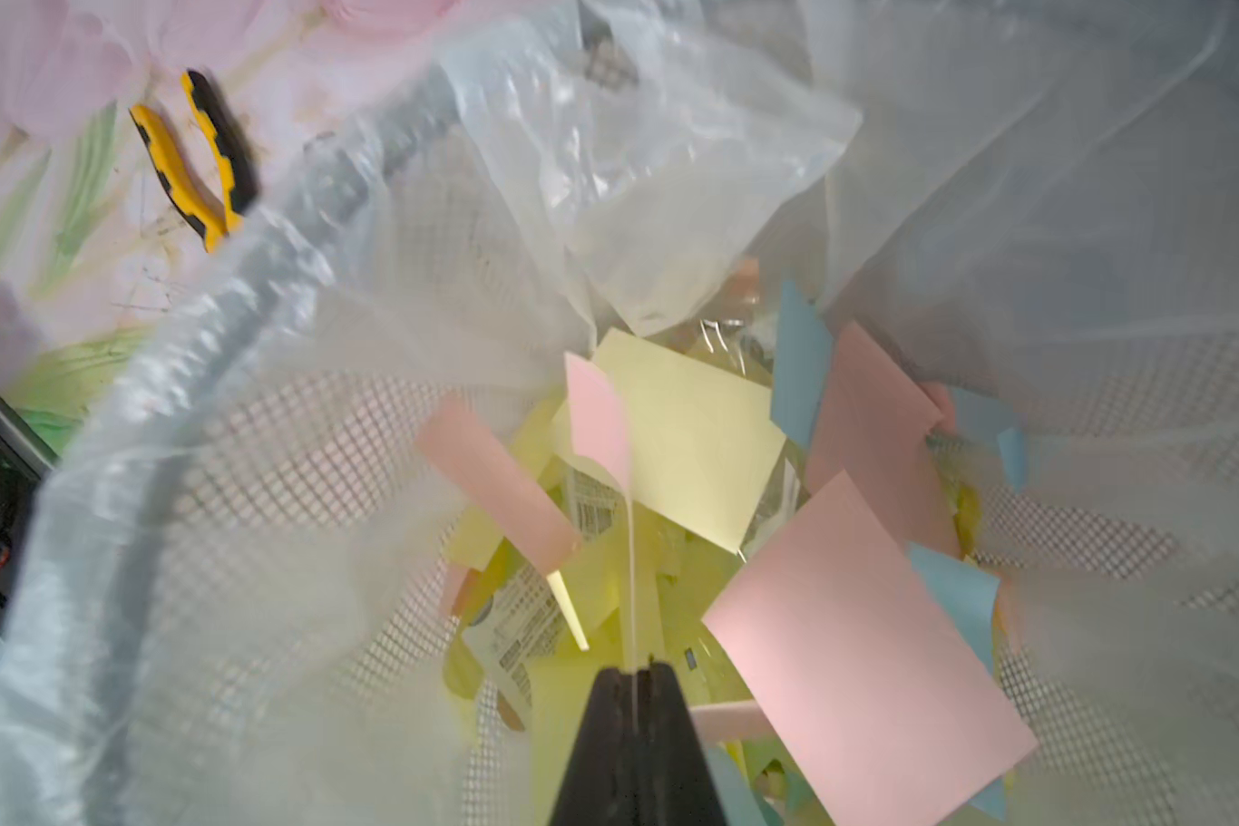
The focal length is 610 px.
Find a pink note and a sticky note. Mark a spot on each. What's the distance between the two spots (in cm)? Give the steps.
Pink note: pixel (530, 522), depth ≈ 18.8 cm
Sticky note: pixel (802, 336), depth ≈ 20.7 cm
Gap across the image ≈ 10.4 cm
Depth gap = 20.7 - 18.8 = 1.9 cm
Distance = √(gap across the image² + depth gap²) = √(10.4² + 1.9²) = 10.6 cm
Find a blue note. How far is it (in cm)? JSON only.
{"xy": [965, 590], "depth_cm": 19.5}
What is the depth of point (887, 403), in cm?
22.9
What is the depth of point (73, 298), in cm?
40.5
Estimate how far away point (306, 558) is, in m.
0.13
